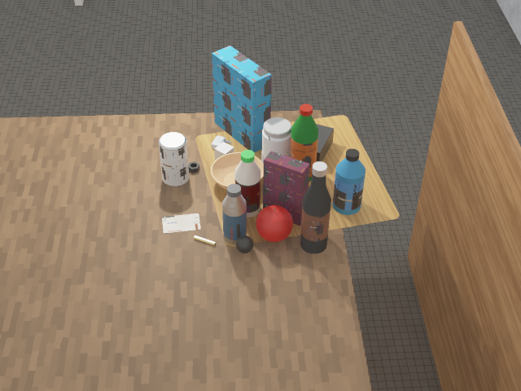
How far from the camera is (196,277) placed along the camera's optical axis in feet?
5.511

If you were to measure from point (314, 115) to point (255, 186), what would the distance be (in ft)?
1.419

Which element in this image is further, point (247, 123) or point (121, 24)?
point (121, 24)

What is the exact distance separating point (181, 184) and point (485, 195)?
2.345 ft

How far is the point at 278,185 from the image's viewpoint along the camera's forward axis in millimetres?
1746

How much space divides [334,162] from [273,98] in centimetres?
128.7

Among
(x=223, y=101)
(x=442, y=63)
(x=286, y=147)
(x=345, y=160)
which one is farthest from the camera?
(x=442, y=63)

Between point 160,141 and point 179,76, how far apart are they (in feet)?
5.074

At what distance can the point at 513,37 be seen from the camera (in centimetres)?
357.1

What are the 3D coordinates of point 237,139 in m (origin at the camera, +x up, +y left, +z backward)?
(0.145, 0.060, -2.020)

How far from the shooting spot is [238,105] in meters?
1.938

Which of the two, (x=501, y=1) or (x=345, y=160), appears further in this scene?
(x=501, y=1)

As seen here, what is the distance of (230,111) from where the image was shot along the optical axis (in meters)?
1.983

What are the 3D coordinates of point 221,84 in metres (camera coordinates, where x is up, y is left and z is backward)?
(0.280, 0.100, -1.964)

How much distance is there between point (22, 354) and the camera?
60.19 inches

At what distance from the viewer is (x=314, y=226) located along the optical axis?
1.674m

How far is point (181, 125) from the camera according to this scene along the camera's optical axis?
2.070 meters
